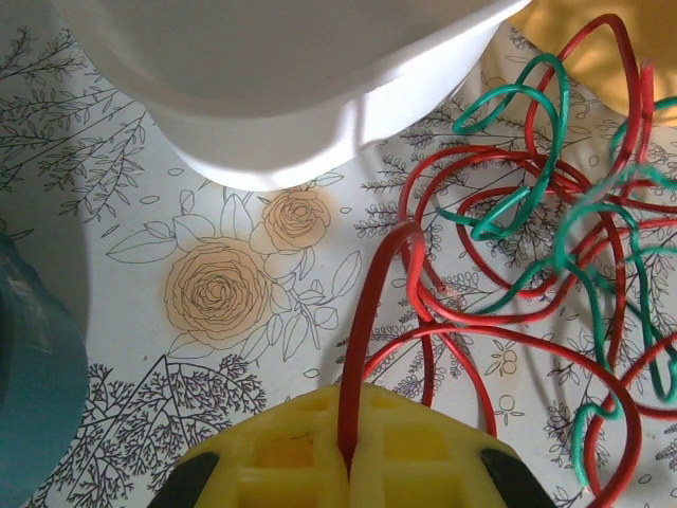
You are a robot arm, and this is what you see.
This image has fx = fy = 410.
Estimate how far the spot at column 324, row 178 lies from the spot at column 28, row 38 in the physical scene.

152 mm

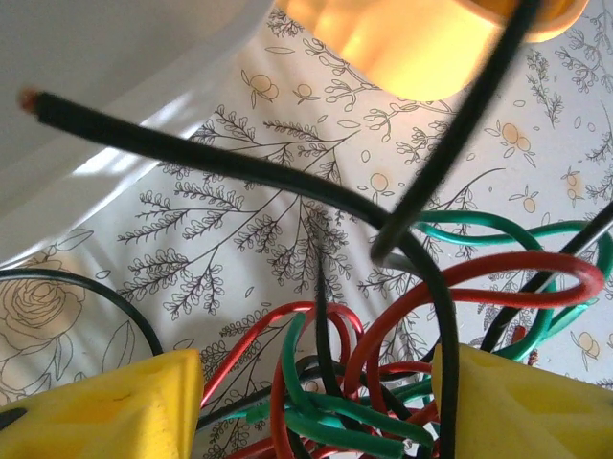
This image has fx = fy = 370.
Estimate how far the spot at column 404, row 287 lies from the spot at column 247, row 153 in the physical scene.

88 mm

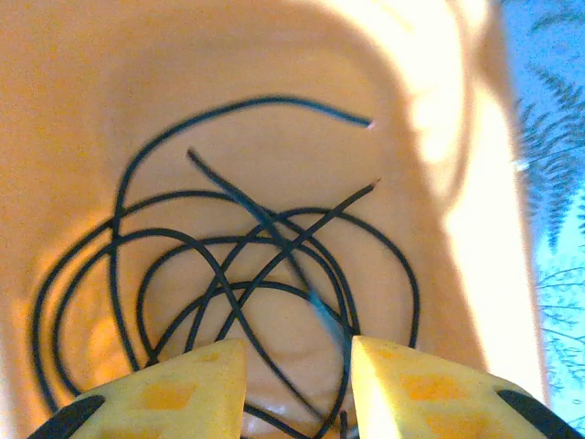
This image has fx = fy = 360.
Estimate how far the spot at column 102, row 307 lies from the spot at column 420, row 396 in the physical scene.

119 mm

